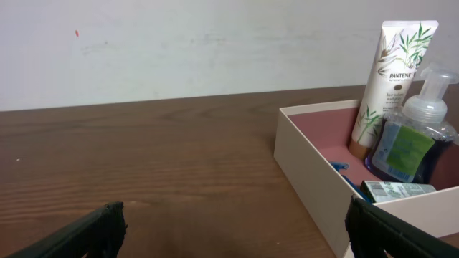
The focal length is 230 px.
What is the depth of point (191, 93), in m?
0.615
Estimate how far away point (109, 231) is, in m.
0.086
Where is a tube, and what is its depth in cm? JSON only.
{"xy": [405, 38], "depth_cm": 29.6}
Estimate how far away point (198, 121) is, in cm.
50.7
